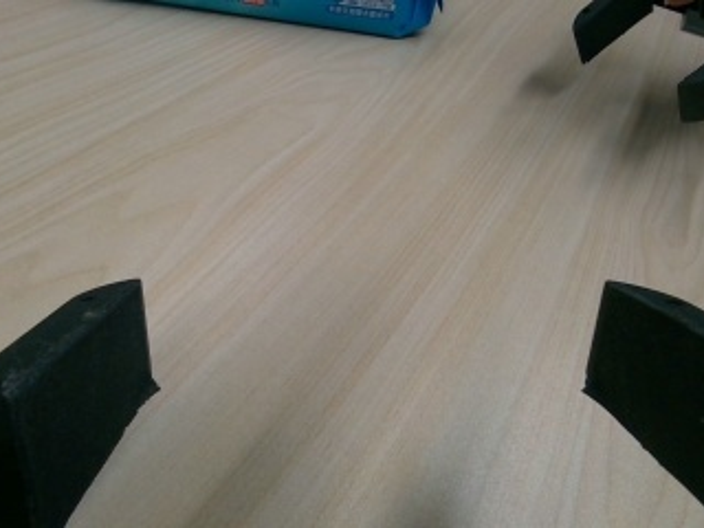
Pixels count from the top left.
Between pixel (687, 23) and pixel (42, 124), the one that lies farther from the camera is pixel (687, 23).
Looking at pixel (667, 71) and pixel (405, 509), the one further back is pixel (667, 71).
Seen from the camera, pixel (654, 401) lies at a depth of 8 cm.
